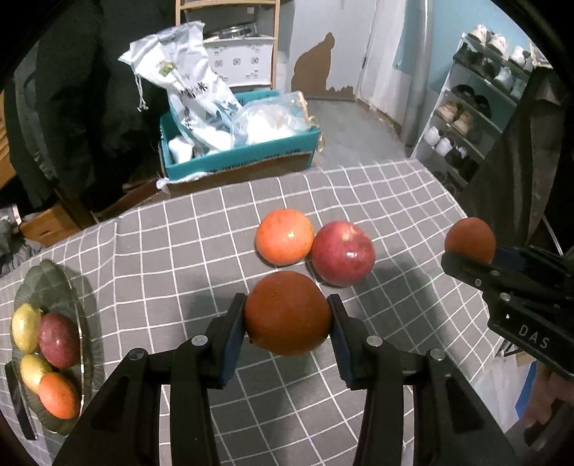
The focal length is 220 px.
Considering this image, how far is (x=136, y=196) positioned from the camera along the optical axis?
1.953 feet

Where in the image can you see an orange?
[59,396]

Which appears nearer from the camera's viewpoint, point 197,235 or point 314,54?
point 197,235

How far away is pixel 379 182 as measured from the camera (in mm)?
355

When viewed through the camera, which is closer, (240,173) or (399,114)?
(240,173)

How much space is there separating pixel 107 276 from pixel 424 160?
1442mm

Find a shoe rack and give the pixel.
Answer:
(477, 108)

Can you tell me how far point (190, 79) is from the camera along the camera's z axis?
14.40 inches

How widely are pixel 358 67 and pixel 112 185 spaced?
71.07 inches

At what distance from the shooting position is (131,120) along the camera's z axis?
36.4 centimetres

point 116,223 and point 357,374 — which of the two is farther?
point 116,223

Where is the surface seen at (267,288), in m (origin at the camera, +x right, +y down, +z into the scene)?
(-0.008, 0.022, 0.101)

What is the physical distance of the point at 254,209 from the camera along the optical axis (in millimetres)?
293

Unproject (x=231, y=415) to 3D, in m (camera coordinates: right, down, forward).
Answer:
(-0.054, 0.172, 0.163)

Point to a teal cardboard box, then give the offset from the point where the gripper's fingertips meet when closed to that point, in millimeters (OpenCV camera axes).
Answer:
[244, 158], offset (-84, -207, 294)

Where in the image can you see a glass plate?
[54,283]

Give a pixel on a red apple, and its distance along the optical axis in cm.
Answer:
(343,253), 21.7 cm

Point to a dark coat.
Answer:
(90, 108)

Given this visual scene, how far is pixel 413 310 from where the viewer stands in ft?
0.817

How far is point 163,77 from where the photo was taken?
281 millimetres

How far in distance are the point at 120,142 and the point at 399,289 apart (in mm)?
675

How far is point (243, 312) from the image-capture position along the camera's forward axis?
0.337 feet

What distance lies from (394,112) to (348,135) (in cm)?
58.6
